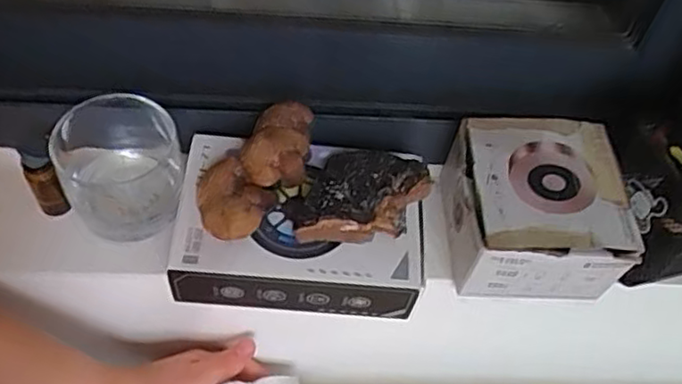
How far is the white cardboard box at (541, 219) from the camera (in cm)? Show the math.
Opposite edges: (443, 215), (634, 217)
Real span ~ 12.6 cm
Apparent span = sqrt((634 - 443)**2 + (217 - 215)**2) = 191 px
Focal length ~ 650 px
Depth = focal length * real span / apparent span = 650 * 12.6 / 191 = 42.9 cm
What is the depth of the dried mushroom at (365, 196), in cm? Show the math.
Opposite edges: (280, 191), (430, 191)
Real span ~ 9.2 cm
Apparent span = 430 - 280 = 150 px
Depth = focal length * real span / apparent span = 650 * 9.2 / 150 = 39.9 cm
